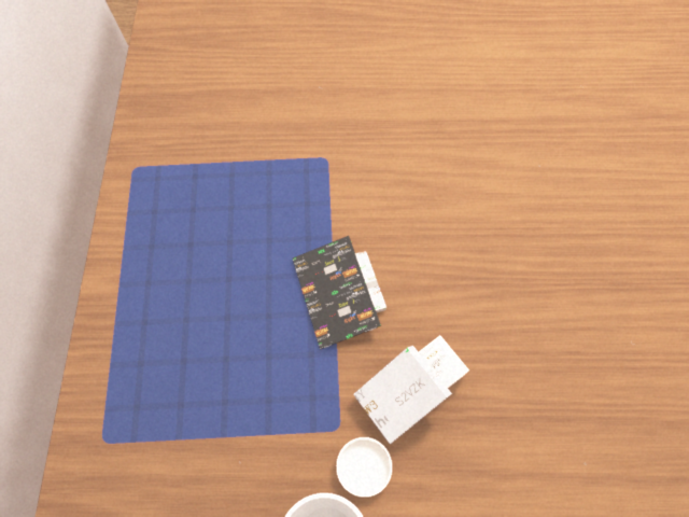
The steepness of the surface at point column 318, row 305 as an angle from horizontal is 13°.
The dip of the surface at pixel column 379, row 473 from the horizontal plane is 0°.
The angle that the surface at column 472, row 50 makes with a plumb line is 90°.
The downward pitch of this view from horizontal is 67°.
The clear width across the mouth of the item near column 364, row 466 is 53 millimeters.
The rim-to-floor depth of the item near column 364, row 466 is 10 millimeters.
